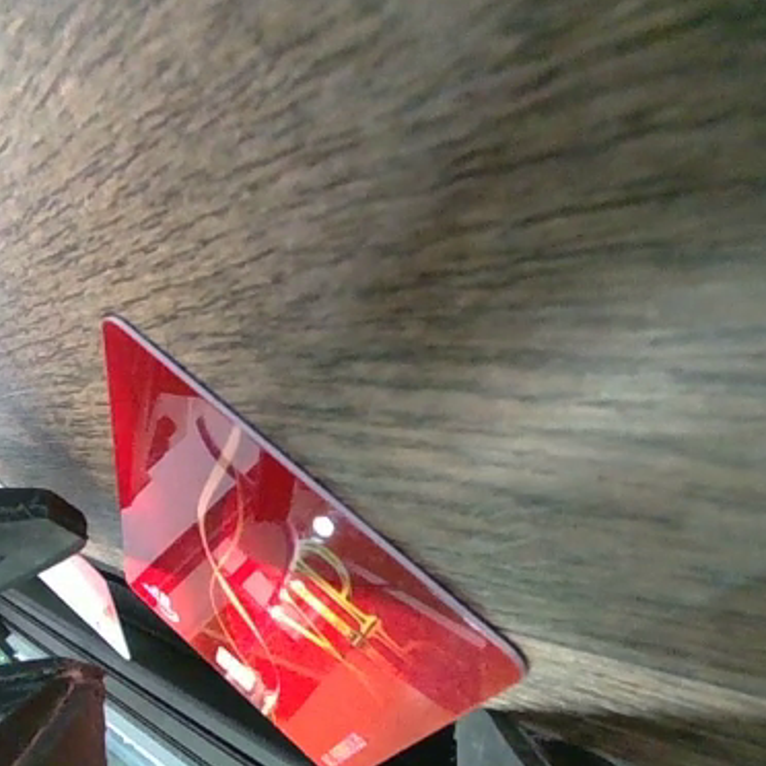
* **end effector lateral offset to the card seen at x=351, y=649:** 0.8 cm to the right
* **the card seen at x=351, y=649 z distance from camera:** 9.4 cm
